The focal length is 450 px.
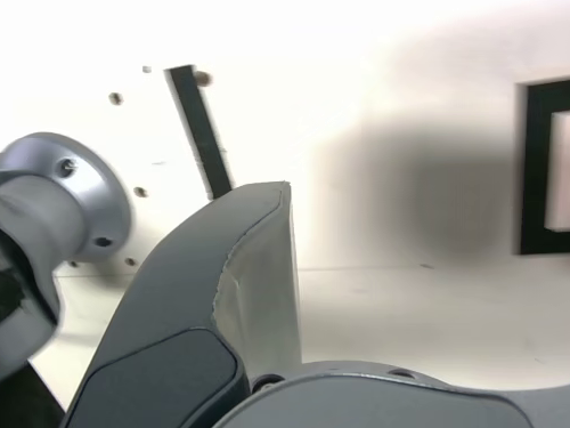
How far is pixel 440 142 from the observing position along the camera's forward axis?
0.820 feet

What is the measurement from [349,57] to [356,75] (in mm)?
10

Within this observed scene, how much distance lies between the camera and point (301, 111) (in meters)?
0.261

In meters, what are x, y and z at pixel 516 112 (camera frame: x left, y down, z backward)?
(-0.121, -0.053, -0.232)

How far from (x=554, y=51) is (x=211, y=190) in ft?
0.689

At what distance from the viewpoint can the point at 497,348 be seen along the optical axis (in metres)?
0.314

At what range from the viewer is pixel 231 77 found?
0.260 m

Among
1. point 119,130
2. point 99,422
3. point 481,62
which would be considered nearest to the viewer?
point 99,422

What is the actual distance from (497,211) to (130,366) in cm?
24.6

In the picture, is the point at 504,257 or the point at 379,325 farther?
the point at 379,325

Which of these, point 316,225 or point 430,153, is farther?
point 316,225

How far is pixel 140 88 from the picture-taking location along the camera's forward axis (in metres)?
0.278

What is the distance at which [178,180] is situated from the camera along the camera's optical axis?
30.6cm

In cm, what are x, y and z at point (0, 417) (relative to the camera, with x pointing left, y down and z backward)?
(43.1, 30.8, -65.9)

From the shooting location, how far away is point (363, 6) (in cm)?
22.5

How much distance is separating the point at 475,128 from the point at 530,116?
0.088 feet

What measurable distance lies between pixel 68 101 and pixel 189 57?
0.095m

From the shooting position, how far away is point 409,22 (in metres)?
0.224

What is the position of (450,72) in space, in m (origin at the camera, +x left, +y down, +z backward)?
(-0.085, -0.073, -0.231)

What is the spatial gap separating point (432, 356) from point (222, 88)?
0.802 ft

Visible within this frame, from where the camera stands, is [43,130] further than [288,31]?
Yes

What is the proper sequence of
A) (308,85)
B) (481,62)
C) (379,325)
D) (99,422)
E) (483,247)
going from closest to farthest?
(99,422) → (481,62) → (308,85) → (483,247) → (379,325)

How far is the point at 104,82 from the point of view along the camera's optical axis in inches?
11.10
